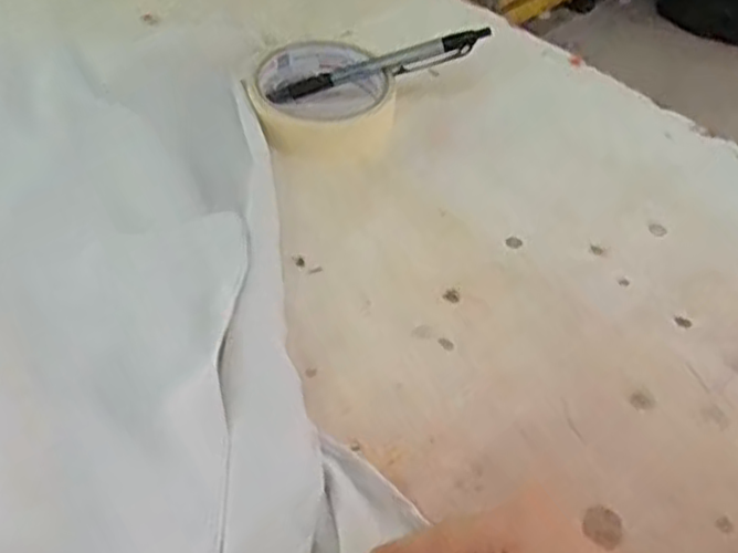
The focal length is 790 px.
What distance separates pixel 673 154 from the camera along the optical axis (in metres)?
0.471

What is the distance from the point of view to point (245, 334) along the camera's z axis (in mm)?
356

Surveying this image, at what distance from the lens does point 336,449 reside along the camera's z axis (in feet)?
1.105

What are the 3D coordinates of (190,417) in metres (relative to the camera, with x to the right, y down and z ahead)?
(-0.075, 0.059, 0.331)

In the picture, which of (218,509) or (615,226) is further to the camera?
(615,226)

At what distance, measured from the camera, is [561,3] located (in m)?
1.905

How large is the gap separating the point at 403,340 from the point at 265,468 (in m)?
0.099

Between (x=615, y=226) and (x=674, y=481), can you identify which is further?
(x=615, y=226)

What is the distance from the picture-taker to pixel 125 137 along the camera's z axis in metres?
0.448

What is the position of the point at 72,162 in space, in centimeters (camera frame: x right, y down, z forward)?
(-16.2, -6.3, 43.2)

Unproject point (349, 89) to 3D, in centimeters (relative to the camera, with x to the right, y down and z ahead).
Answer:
(-1.2, -11.6, 48.9)

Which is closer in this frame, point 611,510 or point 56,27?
point 611,510

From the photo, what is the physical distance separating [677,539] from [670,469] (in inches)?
1.25

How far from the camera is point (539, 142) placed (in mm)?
473

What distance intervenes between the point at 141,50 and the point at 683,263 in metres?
0.356

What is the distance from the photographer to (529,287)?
15.98 inches

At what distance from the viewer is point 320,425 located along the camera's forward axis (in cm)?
34.7

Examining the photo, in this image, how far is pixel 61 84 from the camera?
47.5 centimetres

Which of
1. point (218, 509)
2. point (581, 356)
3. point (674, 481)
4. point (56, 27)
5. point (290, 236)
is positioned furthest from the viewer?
point (56, 27)

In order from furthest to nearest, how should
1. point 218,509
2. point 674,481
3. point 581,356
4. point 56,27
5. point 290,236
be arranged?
point 56,27 > point 290,236 > point 581,356 > point 674,481 > point 218,509

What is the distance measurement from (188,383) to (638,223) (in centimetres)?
25.8

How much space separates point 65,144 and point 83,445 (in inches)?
7.64

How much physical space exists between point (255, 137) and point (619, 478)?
263mm
